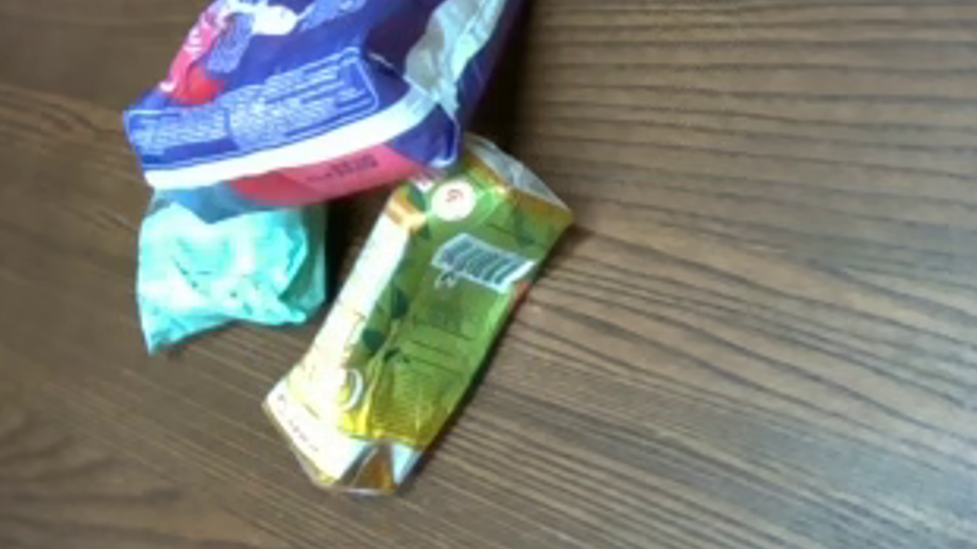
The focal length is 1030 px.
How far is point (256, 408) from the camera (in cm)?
45.0
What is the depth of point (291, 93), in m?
0.326
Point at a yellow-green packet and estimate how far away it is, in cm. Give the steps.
Position in the image: (367, 395)
Edge pixels: (315, 478), (512, 158)
Size in the image = sqrt((512 - 315)^2 + (478 - 158)^2) = 376 px
Physical size ≈ 13.4 cm
Distance from the camera = focal length * physical size / size in the image = 1030 * 13.4 / 376 = 36.7 cm
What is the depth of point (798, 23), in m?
0.362
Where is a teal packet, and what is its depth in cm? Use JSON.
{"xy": [234, 266], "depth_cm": 42.8}
